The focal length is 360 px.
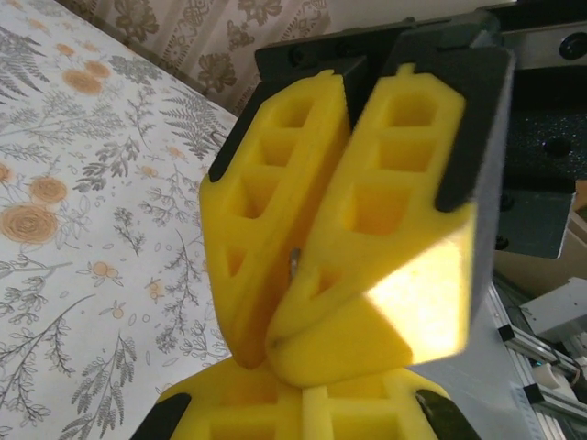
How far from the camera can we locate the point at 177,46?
0.57 meters

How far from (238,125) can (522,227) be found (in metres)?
0.09

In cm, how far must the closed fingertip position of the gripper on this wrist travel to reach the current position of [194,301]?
26.9

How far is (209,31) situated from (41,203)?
0.39 metres

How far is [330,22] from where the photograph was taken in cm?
54.5

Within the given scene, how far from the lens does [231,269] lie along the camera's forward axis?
0.07 meters

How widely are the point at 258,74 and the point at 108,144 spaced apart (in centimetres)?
30.3

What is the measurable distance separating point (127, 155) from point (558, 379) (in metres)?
0.89

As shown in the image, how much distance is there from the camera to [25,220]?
28.8 centimetres

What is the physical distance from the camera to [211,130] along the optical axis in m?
0.53

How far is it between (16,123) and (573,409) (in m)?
0.97

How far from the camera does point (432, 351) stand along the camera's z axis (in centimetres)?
6.2

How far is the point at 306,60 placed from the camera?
0.357 feet

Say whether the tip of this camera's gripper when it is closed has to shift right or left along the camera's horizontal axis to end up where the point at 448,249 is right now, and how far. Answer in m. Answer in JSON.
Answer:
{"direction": "right", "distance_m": 0.020}

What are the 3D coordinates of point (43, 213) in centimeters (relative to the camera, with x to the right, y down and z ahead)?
(-21.5, -0.6, 30.1)

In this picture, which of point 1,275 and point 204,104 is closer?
point 1,275

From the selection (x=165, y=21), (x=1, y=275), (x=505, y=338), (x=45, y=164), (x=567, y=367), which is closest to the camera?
(x=1, y=275)

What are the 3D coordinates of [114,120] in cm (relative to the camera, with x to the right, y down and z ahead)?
(-21.4, -11.8, 41.7)

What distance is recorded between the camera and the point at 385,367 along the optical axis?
0.201 feet

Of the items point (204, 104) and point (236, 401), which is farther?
point (204, 104)

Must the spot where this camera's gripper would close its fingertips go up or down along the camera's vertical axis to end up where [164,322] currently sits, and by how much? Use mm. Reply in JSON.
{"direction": "down", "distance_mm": 54}

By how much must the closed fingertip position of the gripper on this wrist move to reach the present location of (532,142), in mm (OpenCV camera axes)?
(61, -55, 0)

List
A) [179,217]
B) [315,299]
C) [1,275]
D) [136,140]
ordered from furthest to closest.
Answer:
[136,140] → [179,217] → [1,275] → [315,299]

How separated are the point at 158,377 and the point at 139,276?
0.09m

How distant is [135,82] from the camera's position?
1.583 feet

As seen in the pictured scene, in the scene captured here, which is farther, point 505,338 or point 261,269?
point 505,338

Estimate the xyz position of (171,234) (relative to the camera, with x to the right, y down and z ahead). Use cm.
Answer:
(-12.9, 1.4, 37.1)
